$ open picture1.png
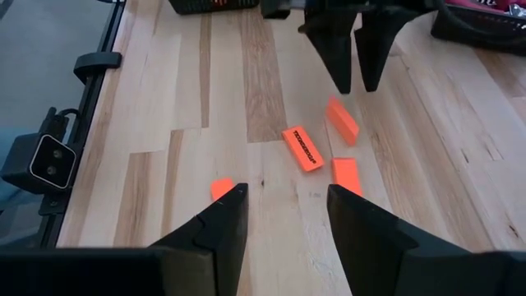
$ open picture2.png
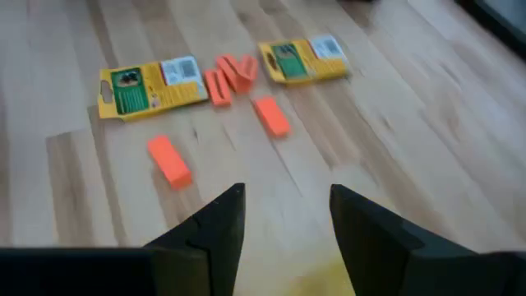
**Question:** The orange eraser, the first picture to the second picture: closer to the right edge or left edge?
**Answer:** Left edge

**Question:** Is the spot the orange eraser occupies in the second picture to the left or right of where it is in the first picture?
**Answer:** Left

